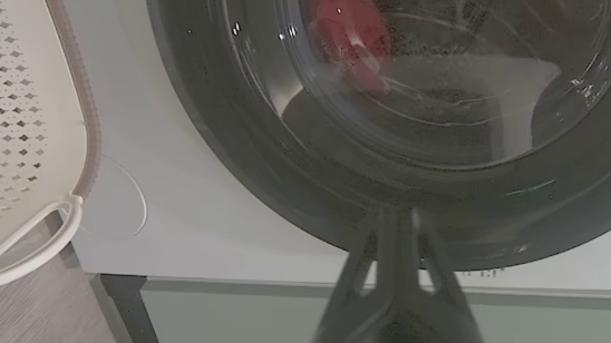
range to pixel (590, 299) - 57.8 centimetres
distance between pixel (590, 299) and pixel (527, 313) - 7.4 centimetres
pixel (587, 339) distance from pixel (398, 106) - 36.4 centimetres
